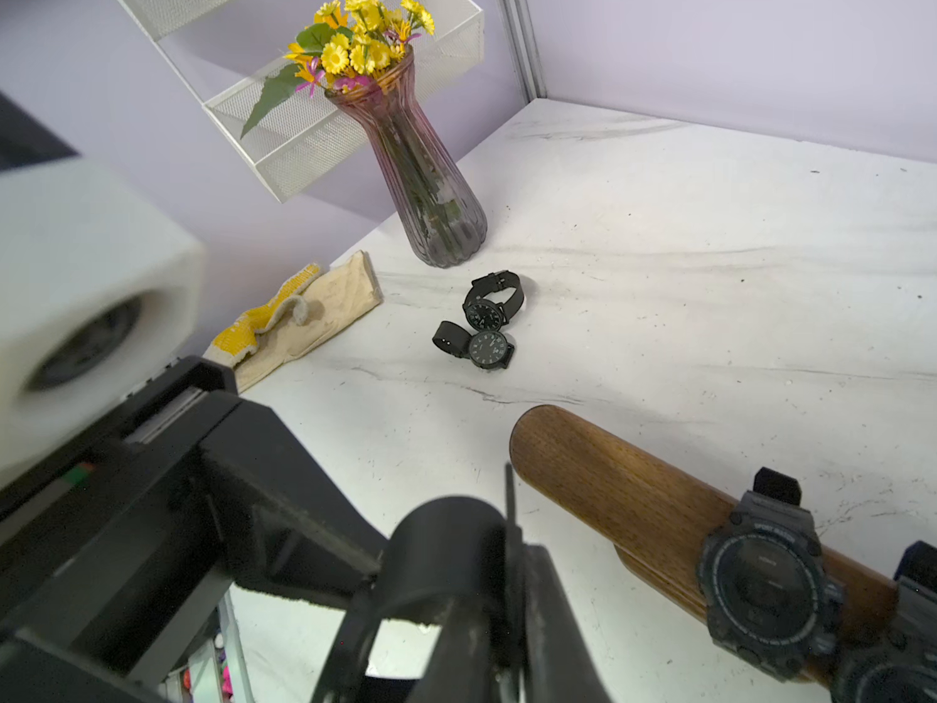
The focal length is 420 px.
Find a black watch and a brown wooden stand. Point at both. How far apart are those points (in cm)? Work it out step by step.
Black watch: at (772, 595), depth ~ 17.5 cm
Brown wooden stand: at (639, 501), depth ~ 22.3 cm
Offset across the image ~ 4.4 cm
Depth offset = 22.3 - 17.5 = 4.8 cm
Straight-line distance = sqrt(offset across the image**2 + depth offset**2) = sqrt(4.4**2 + 4.8**2) = 6.5 cm
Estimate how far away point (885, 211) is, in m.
0.38
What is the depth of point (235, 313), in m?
0.62
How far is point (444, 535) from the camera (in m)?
0.09
